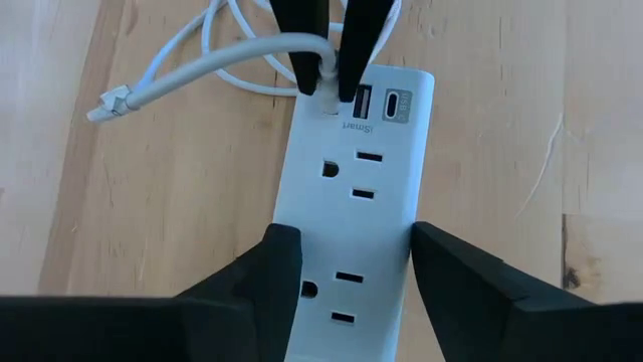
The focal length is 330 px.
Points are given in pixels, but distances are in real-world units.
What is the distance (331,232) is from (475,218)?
6.8 cm

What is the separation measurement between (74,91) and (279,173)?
106 millimetres

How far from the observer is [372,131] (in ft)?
0.33

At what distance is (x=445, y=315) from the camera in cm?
7.6

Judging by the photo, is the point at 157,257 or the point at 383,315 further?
the point at 157,257

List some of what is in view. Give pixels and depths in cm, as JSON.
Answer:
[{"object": "white power strip", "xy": [352, 202], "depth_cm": 9.9}, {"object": "USB-C port", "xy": [397, 105], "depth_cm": 10.1}, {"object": "open USB-A port", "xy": [362, 101], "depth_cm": 10.2}]

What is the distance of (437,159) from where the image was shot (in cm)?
13.6

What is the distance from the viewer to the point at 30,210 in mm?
147

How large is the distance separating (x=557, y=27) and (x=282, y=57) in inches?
4.64

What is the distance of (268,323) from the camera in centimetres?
6.6

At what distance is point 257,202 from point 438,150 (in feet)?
0.26

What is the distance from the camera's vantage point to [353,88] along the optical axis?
92 mm

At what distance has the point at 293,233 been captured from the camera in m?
0.10

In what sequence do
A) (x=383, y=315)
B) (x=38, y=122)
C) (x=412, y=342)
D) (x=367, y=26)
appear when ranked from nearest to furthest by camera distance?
(x=367, y=26)
(x=383, y=315)
(x=412, y=342)
(x=38, y=122)

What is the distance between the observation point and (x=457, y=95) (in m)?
0.14

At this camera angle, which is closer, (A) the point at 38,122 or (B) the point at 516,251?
(B) the point at 516,251

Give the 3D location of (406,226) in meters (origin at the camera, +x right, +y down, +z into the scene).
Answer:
(0.025, 0.013, 0.098)

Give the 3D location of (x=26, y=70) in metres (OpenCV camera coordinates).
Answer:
(-0.142, -0.054, 0.154)
